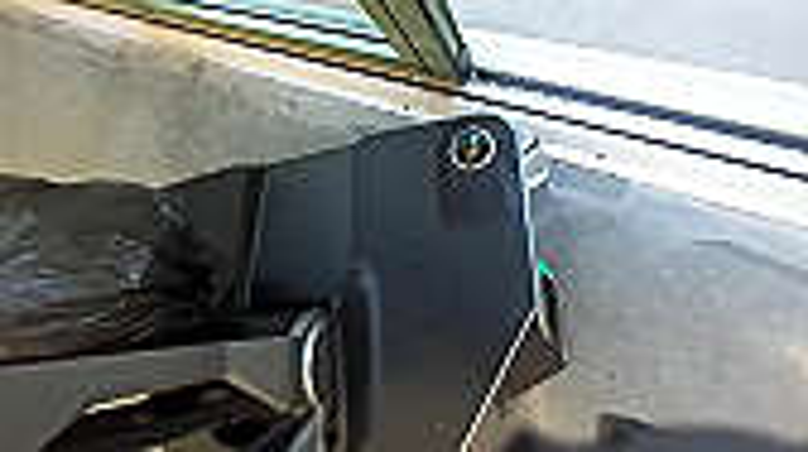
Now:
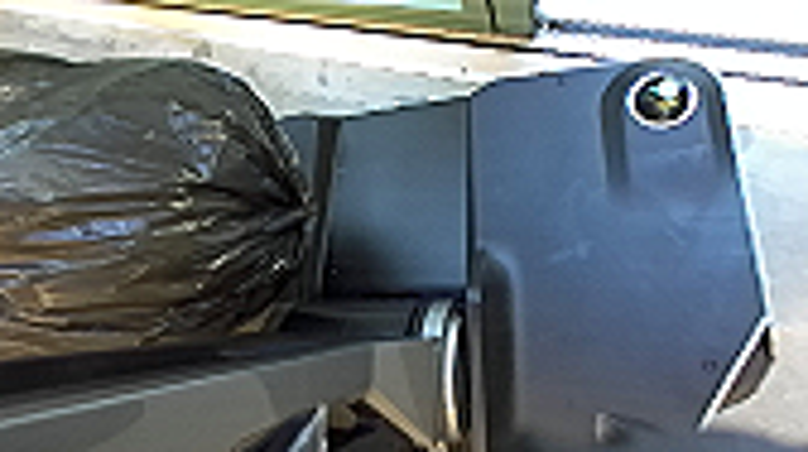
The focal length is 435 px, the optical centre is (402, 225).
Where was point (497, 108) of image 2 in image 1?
[370, 156]
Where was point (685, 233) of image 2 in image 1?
[486, 252]
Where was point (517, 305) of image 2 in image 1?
[375, 310]
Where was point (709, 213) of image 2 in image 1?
[502, 237]
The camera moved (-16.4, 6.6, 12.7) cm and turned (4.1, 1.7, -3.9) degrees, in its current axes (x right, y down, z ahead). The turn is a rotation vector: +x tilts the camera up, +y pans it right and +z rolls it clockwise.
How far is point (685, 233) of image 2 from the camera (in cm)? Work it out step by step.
In image 1: (486, 252)
Lens distortion: small
Without the rotation = (486, 252) rotated by (-4.1, -1.7, 3.9) degrees = (470, 288)
Parallax in x = 470 − 685 = -215 px
Pixels from centre = 470 − 402 = 68 px
Depth = (focal length × move right − pixels from centre × move ahead) / parallax = (435 × (-16.4) − 68 × 12.7) / (-215) = (-7134 − 863.6) / (-215) = -7997.6 / (-215) = 37.2 cm
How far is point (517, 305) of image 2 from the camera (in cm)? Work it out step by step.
In image 1: (375, 310)
Lens distortion: small
Without the rotation = (375, 310) rotated by (-4.1, -1.7, 3.9) degrees = (355, 341)
Parallax in x = 355 − 517 = -162 px
Pixels from centre = 355 − 402 = -47 px
Depth = (focal length × move right − pixels from centre × move ahead) / parallax = (435 × (-16.4) − (-47) × 12.7) / (-162) = (-7134 − (-596.9)) / (-162) = -6537.1 / (-162) = 40.4 cm
